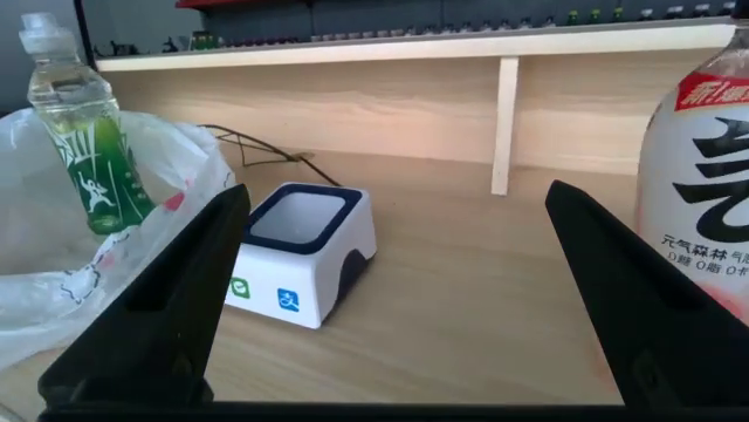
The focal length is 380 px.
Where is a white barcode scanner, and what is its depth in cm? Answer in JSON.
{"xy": [299, 253], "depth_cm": 28.0}
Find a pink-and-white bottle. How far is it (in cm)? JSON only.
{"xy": [703, 223], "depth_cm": 15.9}
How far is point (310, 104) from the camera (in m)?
0.651
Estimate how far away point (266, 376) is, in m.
0.258
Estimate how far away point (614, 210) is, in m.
0.411
